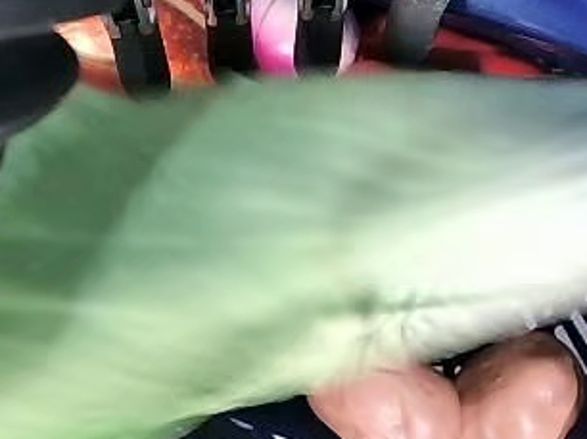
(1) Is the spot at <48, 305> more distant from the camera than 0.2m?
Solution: no
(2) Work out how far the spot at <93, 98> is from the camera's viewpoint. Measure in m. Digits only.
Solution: 0.097
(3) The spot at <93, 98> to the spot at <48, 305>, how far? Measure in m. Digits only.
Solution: 0.034
